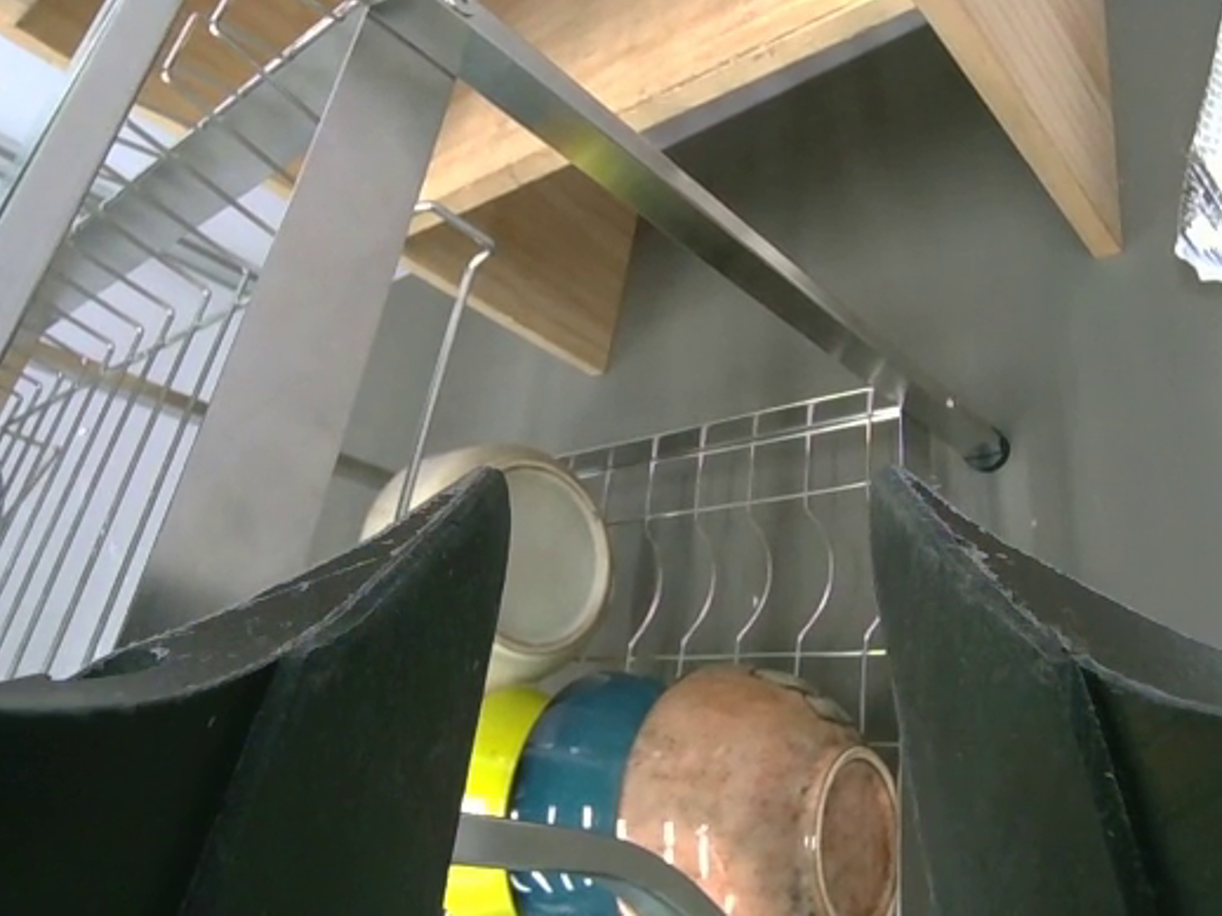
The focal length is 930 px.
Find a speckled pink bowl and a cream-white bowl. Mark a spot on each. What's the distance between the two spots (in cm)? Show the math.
Speckled pink bowl: pixel (754, 787), depth ≈ 31.8 cm
Cream-white bowl: pixel (561, 552), depth ≈ 51.8 cm
Gap in the image plane ≈ 10.7 cm
Depth gap = 51.8 - 31.8 = 20.0 cm
Distance = √(gap in the image plane² + depth gap²) = √(10.7² + 20.0²) = 22.7 cm
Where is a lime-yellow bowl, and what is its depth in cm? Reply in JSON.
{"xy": [509, 709], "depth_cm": 45.9}
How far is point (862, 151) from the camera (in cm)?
63.9
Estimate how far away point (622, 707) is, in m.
0.397
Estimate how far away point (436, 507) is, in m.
0.120
